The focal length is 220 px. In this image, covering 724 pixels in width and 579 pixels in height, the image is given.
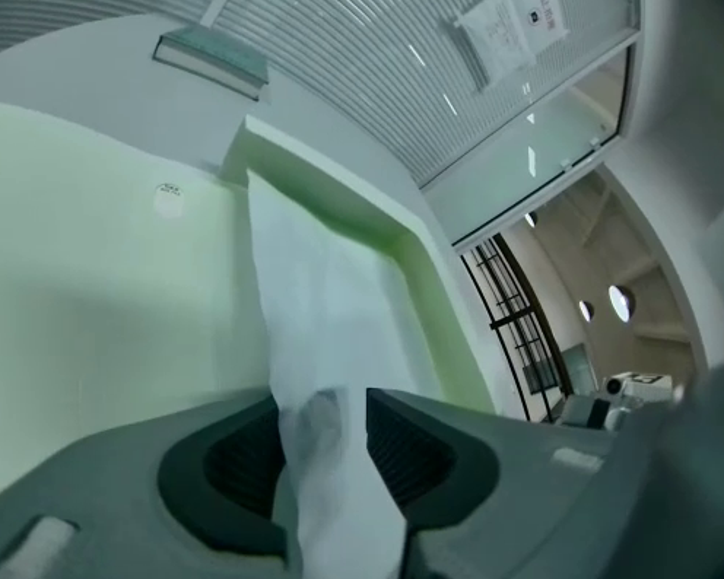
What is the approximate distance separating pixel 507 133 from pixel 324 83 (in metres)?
0.918

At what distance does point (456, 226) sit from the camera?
182.1cm

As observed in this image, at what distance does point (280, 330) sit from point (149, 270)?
7.6cm

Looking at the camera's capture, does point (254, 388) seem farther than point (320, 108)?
No

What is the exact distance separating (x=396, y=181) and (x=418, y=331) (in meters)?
0.504

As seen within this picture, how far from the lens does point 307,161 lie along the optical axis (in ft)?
0.445

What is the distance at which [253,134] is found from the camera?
10.8 centimetres

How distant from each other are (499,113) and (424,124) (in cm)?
40.2

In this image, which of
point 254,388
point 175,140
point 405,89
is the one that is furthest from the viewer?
point 405,89

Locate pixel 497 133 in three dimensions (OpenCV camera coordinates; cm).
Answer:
(67.5, -74.8, 86.1)

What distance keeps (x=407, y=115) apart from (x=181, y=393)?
984 mm

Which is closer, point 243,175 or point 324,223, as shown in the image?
point 243,175

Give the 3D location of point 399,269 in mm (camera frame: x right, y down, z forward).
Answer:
(41, -22, 240)

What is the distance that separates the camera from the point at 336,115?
0.521m

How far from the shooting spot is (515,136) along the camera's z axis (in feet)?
3.347

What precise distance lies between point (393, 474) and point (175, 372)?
0.104 m

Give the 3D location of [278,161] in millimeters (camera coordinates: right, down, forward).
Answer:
(-57, -90, 132)

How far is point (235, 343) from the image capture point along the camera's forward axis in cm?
10.1

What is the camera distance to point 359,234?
8.60 inches

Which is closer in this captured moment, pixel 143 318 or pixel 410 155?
pixel 143 318

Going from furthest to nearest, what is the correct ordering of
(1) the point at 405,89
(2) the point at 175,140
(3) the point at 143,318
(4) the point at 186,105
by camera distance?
1. (1) the point at 405,89
2. (4) the point at 186,105
3. (2) the point at 175,140
4. (3) the point at 143,318

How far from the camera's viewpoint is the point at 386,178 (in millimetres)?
515

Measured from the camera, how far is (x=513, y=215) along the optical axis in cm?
159.3
